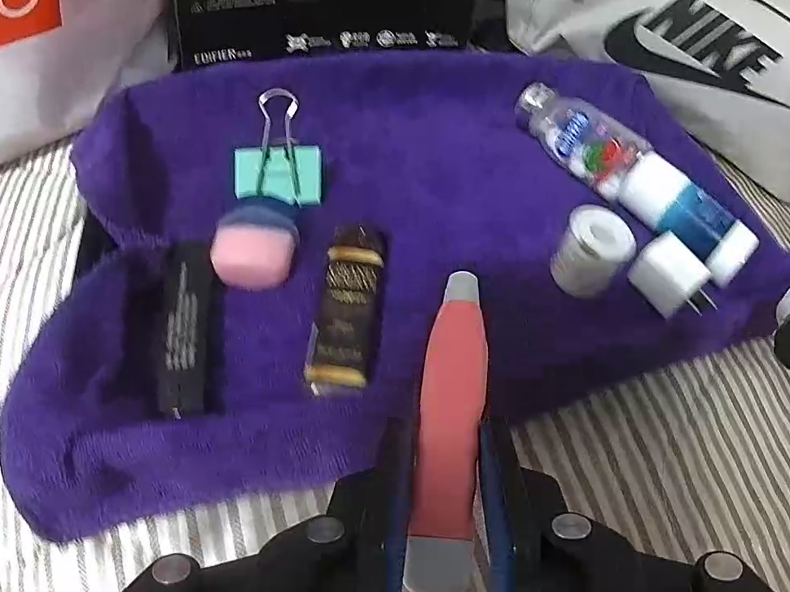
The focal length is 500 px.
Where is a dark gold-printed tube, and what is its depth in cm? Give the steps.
Location: (348, 322)
Opposite edges: (318, 306), (378, 318)
Apparent size = √((378 − 318)² + (318 − 306)²) = 61 px
Actual size ≈ 2.3 cm
Distance = focal length × actual size / apparent size = 500 × 2.3 / 61 = 18.9 cm
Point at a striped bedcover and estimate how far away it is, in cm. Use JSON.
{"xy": [696, 473], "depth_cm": 18.4}
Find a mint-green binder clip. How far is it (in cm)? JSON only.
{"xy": [278, 172], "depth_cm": 21.9}
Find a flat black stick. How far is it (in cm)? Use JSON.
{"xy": [185, 326], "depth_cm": 16.9}
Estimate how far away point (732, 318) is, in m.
0.191
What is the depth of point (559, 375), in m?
0.166
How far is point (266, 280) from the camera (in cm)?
19.3
